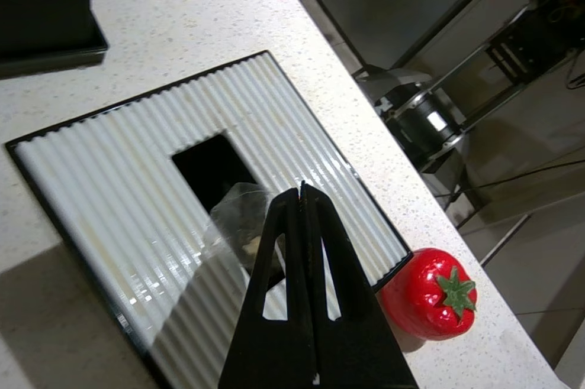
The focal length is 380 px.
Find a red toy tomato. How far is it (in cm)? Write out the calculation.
Position in the image: (430, 295)
Endpoints: (404, 331), (462, 266)
Size in pixels = √((462 − 404)² + (331 − 266)²) = 87 px
Physical size ≈ 7.3 cm
Distance from the camera = focal length × physical size / size in pixels = 380 × 7.3 / 87 = 31.9 cm
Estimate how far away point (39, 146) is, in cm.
14.0
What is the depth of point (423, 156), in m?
1.064
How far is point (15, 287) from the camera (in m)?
0.250
